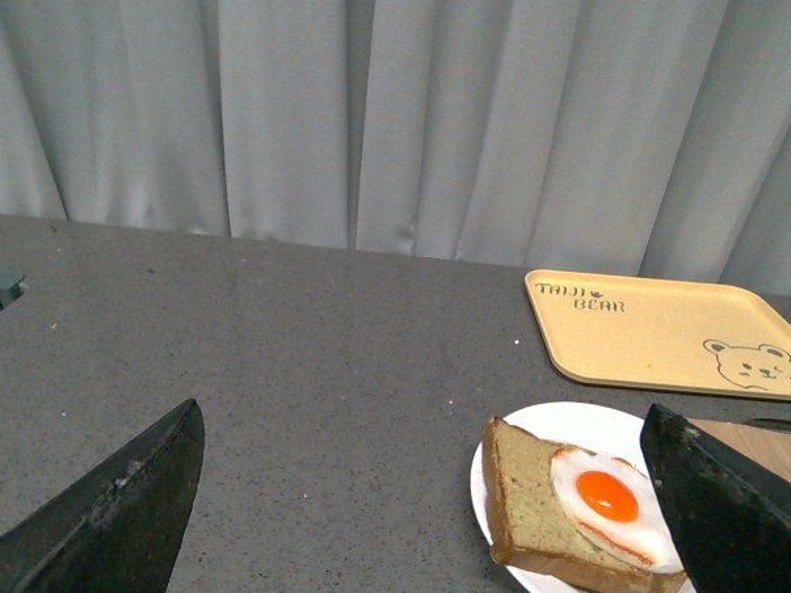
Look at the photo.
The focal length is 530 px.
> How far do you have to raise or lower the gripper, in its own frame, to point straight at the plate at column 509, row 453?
down 8.2 inches
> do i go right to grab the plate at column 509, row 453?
yes
